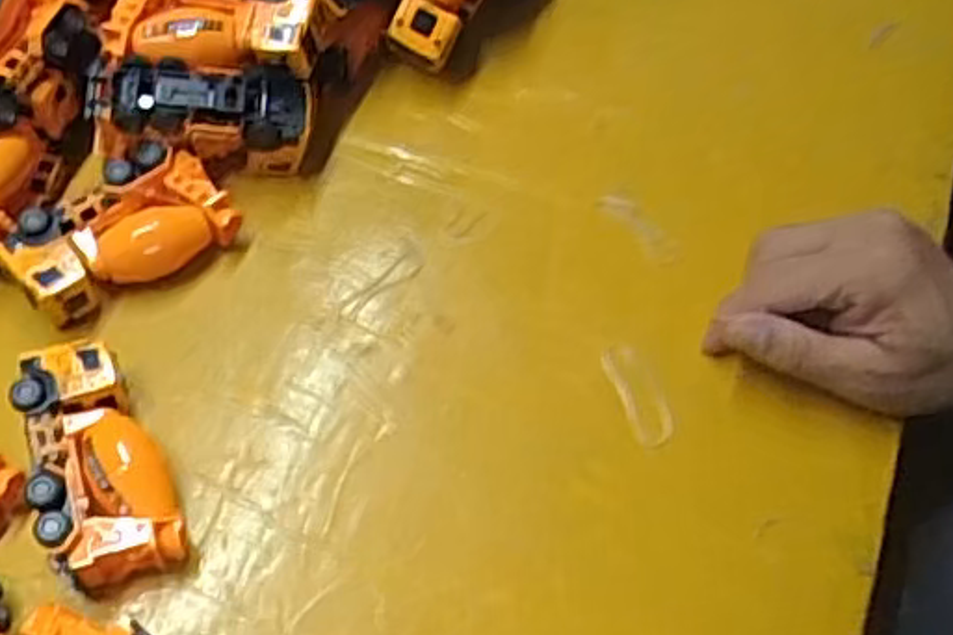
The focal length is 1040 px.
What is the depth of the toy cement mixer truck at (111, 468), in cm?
44.1
